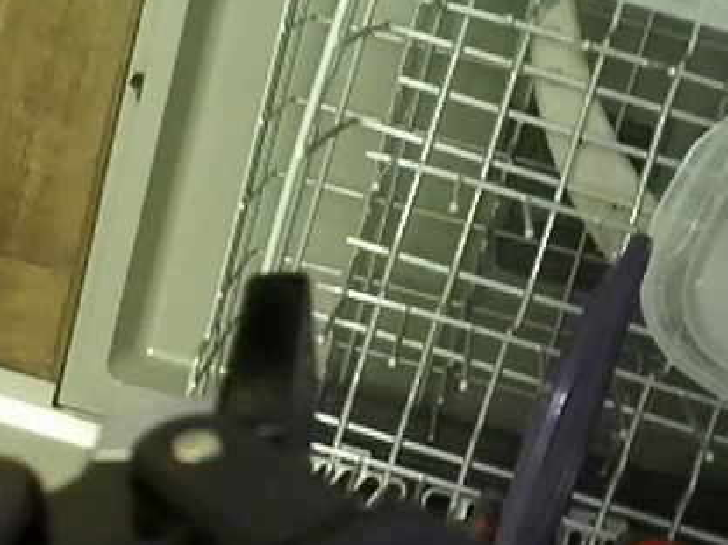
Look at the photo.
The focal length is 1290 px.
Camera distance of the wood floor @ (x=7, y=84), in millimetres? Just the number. 1264
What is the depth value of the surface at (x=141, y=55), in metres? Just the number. 1.060
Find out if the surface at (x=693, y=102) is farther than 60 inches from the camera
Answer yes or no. No.
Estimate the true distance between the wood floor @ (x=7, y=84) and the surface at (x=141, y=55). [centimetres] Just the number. 26.2
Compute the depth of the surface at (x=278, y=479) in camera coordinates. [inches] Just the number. 4.5
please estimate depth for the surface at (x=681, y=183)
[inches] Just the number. 23.1
